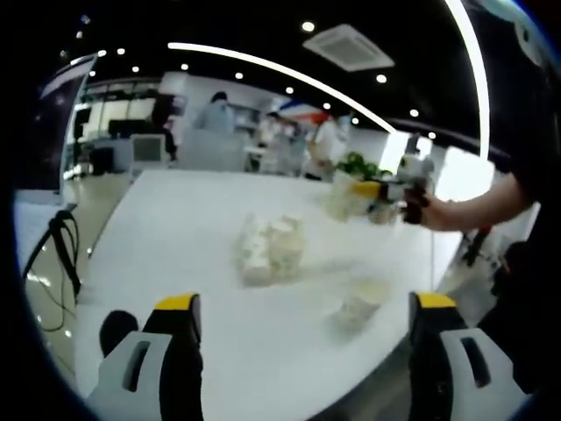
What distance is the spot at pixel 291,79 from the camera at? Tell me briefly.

Roughly 4544 millimeters.

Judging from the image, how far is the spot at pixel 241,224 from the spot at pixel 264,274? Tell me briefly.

252 millimeters

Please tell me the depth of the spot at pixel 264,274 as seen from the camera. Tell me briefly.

Close to 326 millimeters.

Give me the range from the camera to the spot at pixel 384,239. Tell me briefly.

Approximately 715 millimeters.

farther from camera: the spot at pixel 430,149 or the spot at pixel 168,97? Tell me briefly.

Farther: the spot at pixel 430,149

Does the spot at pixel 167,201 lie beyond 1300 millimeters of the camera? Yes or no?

No.

